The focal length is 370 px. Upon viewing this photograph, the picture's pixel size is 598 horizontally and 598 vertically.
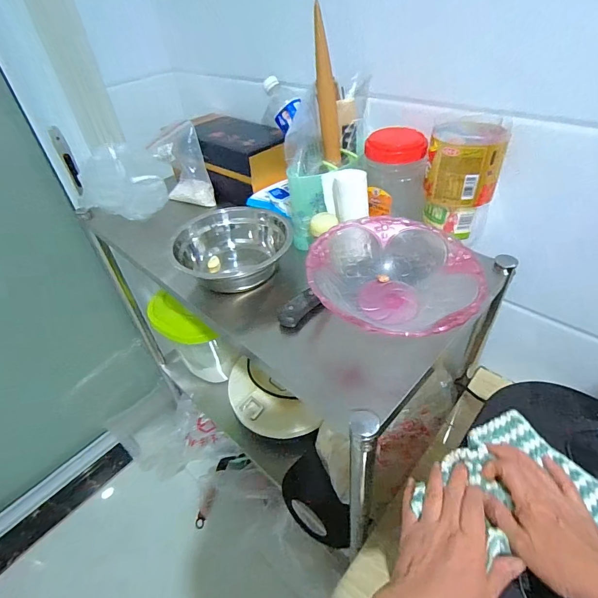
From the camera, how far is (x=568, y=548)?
30.5 centimetres

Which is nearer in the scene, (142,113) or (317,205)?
(317,205)

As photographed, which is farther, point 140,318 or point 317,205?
point 140,318

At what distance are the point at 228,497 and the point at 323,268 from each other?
32.61 inches

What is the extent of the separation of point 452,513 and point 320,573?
0.695 metres

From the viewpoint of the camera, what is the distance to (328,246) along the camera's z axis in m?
0.536

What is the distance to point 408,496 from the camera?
0.384 m

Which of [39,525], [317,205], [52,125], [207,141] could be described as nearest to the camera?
[317,205]

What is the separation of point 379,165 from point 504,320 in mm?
393

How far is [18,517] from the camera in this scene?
3.948 ft

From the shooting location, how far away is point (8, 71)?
78.1 centimetres

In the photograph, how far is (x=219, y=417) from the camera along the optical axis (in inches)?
43.17

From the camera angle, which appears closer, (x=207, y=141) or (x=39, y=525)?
(x=207, y=141)

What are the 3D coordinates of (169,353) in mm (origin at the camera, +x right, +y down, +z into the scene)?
(-390, 163, 1115)

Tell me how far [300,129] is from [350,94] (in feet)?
0.373

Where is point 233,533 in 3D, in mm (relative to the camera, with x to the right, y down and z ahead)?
(-181, 647, 1019)

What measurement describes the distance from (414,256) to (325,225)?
14.2cm

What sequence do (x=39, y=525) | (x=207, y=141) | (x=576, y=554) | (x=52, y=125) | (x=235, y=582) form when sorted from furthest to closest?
1. (x=39, y=525)
2. (x=235, y=582)
3. (x=52, y=125)
4. (x=207, y=141)
5. (x=576, y=554)

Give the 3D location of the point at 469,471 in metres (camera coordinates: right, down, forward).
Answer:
(0.178, 0.180, 0.387)

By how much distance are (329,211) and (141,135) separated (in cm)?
62.6

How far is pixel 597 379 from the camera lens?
636 mm

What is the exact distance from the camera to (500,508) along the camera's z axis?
0.349 m

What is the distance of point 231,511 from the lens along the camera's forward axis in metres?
1.029
